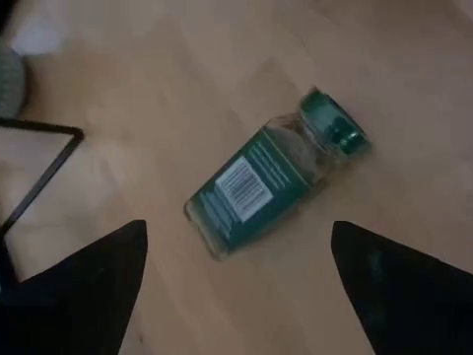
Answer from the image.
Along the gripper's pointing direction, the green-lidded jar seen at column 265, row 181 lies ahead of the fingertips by 2 inches.
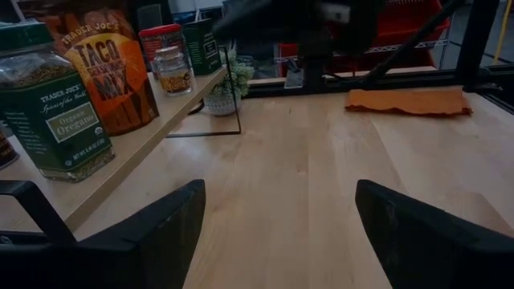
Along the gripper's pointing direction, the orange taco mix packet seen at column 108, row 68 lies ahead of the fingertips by 6 inches.
